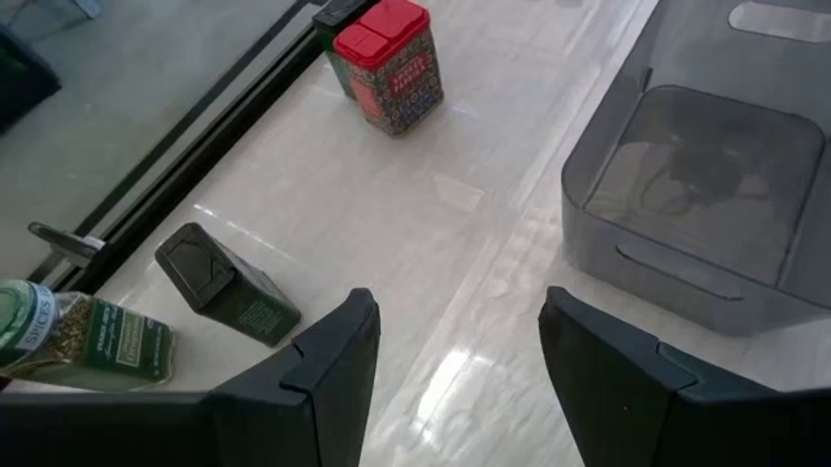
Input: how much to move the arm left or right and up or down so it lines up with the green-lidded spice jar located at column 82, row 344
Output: 7.9 inches left / 3.2 inches down
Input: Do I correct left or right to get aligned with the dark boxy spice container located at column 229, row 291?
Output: Left
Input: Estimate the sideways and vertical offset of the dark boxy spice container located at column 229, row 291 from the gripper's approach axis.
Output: 4.5 inches left / 2.0 inches down
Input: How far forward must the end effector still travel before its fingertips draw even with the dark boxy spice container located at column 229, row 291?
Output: Around 4.2 inches
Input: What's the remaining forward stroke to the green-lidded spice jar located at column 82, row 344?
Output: Around 4.1 inches
